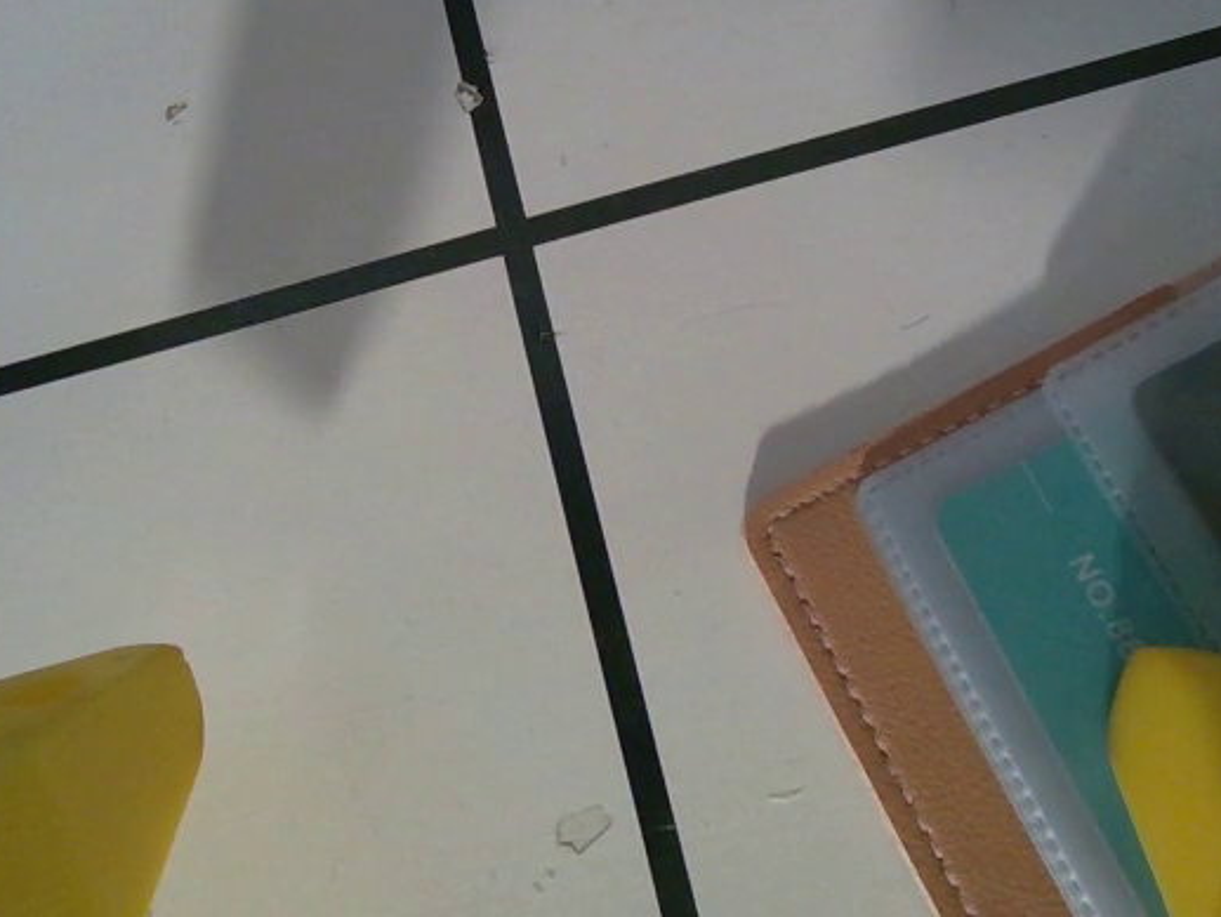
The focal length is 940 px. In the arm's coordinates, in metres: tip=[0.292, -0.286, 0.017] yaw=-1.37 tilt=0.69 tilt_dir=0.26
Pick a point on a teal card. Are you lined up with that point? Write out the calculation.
Teal card: pixel (1024, 552)
Going straight down, the gripper lands at: (660, 681)
Gap right in the picture ~ 0.040 m
Gap up in the picture ~ 0.014 m
Picture right, in the arm's axes = (cos(yaw), sin(yaw)) = (cos(-1.37), sin(-1.37)) = (0.199, -0.980)
Picture up, in the arm's axes = (-sin(yaw), cos(yaw)) = (0.980, 0.199)
Move = gap right * picture right + gap up * picture up = 0.040 * (0.199, -0.980) + 0.014 * (0.980, 0.199) = (0.022, -0.036) m
Goal = tip + move = (0.292, -0.286) + (0.022, -0.036) = (0.314, -0.322) m
Length of the move = sqrt(0.022**2 + (-0.036)**2) = 0.042 m
Lined up (within 0.02 m)? 0.042 >= 0.02, so no
